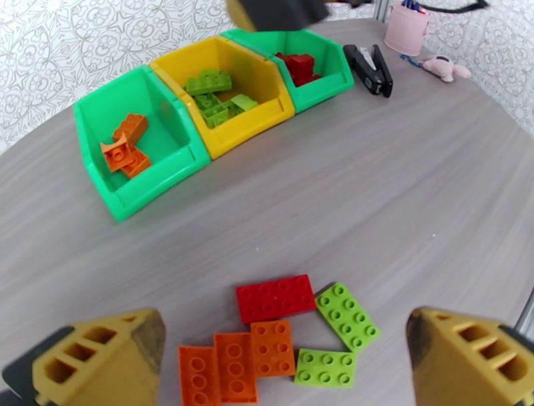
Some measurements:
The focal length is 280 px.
Operator: After a horizontal flip of the picture, which one should I tell a viewer is the rightmost, the orange brick seen at <232, 346> or the black stapler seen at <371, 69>?
Robot: the orange brick
Operator: Is more or less of the black stapler found on the photo's left half than on its right half?
Robot: less
Operator: Would a student be correct in claiming the camera is closer to the orange brick seen at <232, 346> than to the black stapler?
Robot: yes
